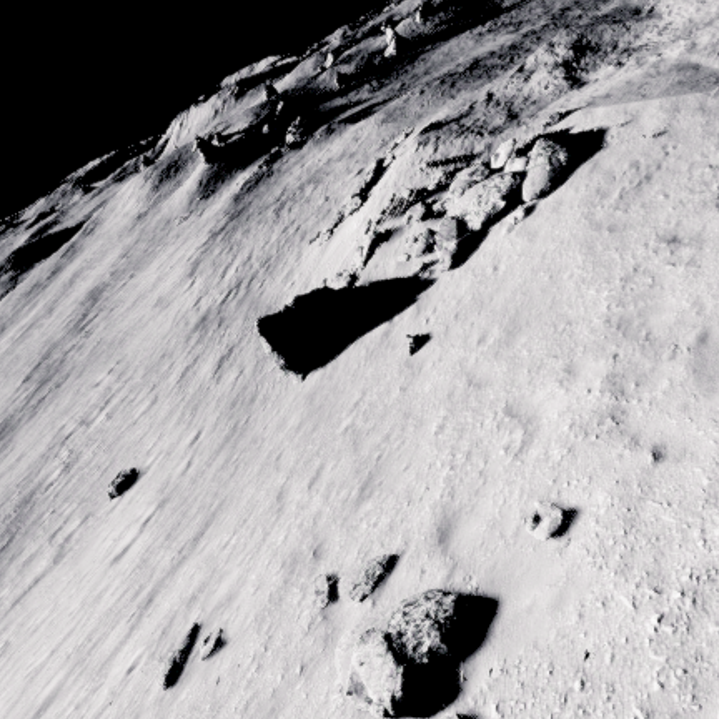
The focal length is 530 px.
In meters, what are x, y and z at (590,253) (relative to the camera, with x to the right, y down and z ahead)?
(4.61, -2.14, 10.29)

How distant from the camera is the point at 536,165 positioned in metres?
13.2

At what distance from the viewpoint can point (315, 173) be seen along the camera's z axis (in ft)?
144

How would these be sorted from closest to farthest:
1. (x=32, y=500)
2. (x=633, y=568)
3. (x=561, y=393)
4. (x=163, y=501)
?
(x=633, y=568), (x=561, y=393), (x=163, y=501), (x=32, y=500)

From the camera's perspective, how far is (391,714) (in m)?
5.98

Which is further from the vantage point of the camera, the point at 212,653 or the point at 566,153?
the point at 566,153

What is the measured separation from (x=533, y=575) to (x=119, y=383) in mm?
32805

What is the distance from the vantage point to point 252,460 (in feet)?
50.7

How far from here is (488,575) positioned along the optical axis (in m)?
6.66

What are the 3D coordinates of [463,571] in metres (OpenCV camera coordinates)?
(1.34, 2.66, 7.00)

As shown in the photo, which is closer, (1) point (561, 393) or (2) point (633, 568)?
(2) point (633, 568)

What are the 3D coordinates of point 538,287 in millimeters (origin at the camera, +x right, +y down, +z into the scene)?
(3759, -1547, 10900)

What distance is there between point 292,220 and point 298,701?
3204 centimetres

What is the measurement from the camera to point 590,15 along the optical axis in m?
40.9

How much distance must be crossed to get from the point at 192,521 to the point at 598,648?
12.4m

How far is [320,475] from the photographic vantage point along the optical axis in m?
11.8

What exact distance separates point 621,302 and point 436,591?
5447 millimetres

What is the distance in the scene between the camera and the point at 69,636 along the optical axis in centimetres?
1526

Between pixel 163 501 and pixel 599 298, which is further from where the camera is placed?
pixel 163 501

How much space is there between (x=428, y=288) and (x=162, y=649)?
33.6 feet

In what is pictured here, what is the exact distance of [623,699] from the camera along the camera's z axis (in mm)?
4616

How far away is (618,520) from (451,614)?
2.15 m

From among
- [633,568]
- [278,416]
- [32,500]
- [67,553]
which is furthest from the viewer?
[32,500]
